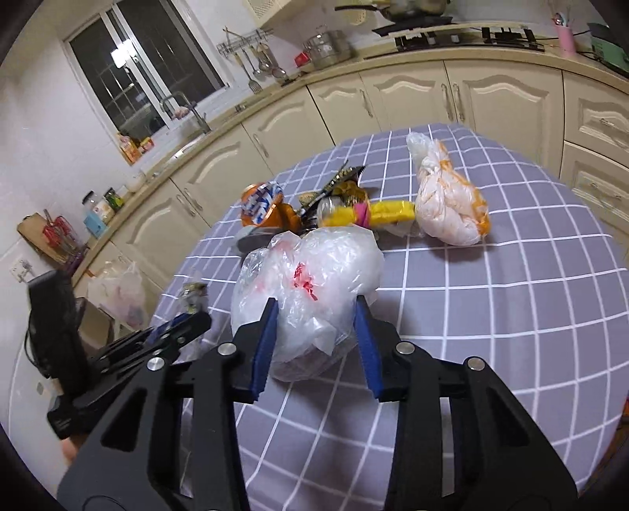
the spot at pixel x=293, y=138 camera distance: 1.2m
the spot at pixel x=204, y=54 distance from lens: 1.2m
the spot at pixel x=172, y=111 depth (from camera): 1.3m
